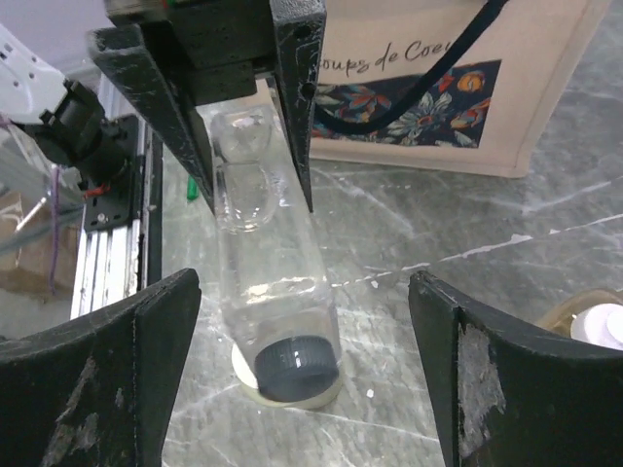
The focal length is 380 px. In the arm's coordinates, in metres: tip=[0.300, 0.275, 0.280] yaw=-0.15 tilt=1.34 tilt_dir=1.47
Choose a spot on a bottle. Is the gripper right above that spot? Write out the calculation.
Bottle: pixel (277, 305)
Where the gripper would land: (316, 283)
Gap right in the picture ≈ -0.016 m
Gap up in the picture ≈ -0.009 m
Picture right, in the arm's axes = (cos(yaw), sin(yaw)) = (cos(-0.15), sin(-0.15)) = (0.989, -0.149)
Picture up, in the arm's axes = (-sin(yaw), cos(yaw)) = (0.149, 0.989)
Move = gap right × picture right + gap up × picture up = -0.016 × (0.989, -0.149) + (-0.009) × (0.149, 0.989) = (-0.017, -0.007) m
Target = tip + move = (0.300, 0.275) + (-0.017, -0.007) = (0.283, 0.268) m
Distance to move = √((-0.017)² + (-0.007)²) = 0.018 m
Lined up (within 0.02 m)? 0.018 < 0.02, so yes
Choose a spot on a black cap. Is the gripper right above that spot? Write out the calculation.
Black cap: pixel (297, 369)
Where the gripper would land: (316, 283)
Gap right in the picture ≈ -0.008 m
Gap up in the picture ≈ -0.034 m
Picture right, in the arm's axes = (cos(yaw), sin(yaw)) = (cos(-0.15), sin(-0.15)) = (0.989, -0.149)
Picture up, in the arm's axes = (-sin(yaw), cos(yaw)) = (0.149, 0.989)
Move = gap right × picture right + gap up × picture up = -0.008 × (0.989, -0.149) + (-0.034) × (0.149, 0.989) = (-0.013, -0.032) m
Target = tip + move = (0.300, 0.275) + (-0.013, -0.032) = (0.287, 0.243) m
Distance to move = √((-0.013)² + (-0.032)²) = 0.035 m
Lined up (within 0.02 m)? 0.035 ≥ 0.02, so no
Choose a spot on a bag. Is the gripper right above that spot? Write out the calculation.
Bag: pixel (479, 121)
Where the gripper would land: (316, 283)
Gap right in the picture ≈ 0.138 m
Gap up in the picture ≈ 0.237 m
Picture right, in the arm's axes = (cos(yaw), sin(yaw)) = (cos(-0.15), sin(-0.15)) = (0.989, -0.149)
Picture up, in the arm's axes = (-sin(yaw), cos(yaw)) = (0.149, 0.989)
Move = gap right × picture right + gap up × picture up = 0.138 × (0.989, -0.149) + 0.237 × (0.149, 0.989) = (0.172, 0.214) m
Target = tip + move = (0.300, 0.275) + (0.172, 0.214) = (0.472, 0.489) m
Distance to move = √(0.172² + 0.214²) = 0.275 m
Lined up (within 0.02 m)? 0.275 ≥ 0.02, so no
